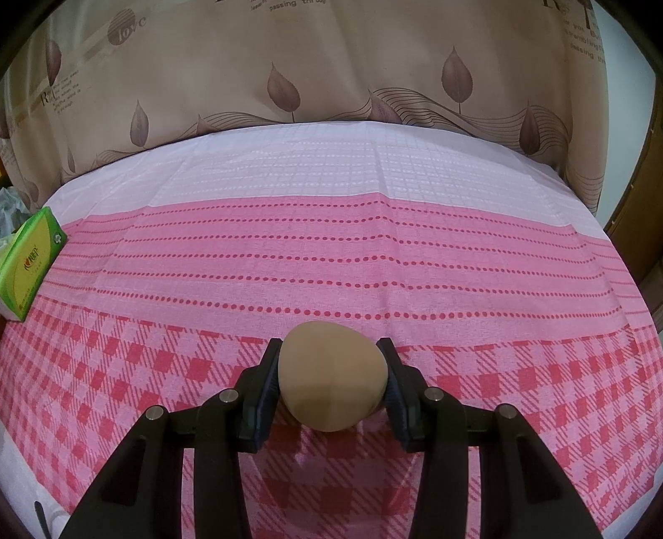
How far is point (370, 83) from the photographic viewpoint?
295mm

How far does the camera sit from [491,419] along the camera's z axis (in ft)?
0.20

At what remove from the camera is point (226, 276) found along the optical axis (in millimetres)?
157

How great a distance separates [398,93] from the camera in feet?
1.00

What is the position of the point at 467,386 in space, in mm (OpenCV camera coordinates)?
(68, 57, 106)

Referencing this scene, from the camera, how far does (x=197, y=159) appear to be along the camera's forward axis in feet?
0.95

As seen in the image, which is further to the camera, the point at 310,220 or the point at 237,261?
the point at 310,220

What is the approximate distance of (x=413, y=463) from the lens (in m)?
0.08

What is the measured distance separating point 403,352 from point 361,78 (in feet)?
1.15

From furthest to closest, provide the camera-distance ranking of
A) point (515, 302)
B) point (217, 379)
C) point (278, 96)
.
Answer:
point (278, 96) > point (515, 302) > point (217, 379)

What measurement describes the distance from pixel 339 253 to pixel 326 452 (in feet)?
0.38

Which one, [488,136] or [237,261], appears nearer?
[237,261]

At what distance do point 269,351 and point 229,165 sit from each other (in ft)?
0.80

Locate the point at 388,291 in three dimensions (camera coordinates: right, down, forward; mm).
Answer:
(33, 12, 146)

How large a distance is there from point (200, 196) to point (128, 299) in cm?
12.4

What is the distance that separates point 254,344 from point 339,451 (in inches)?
2.69

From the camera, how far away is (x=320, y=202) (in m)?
0.21

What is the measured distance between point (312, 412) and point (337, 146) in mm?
283

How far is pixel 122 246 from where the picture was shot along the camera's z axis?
0.18 metres

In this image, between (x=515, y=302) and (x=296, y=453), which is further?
(x=515, y=302)

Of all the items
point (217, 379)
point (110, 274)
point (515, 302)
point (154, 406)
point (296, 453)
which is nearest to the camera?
point (154, 406)

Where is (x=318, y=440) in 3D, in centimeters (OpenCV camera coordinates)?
(-0.6, 7.3, 9.3)

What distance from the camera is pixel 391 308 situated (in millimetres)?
138
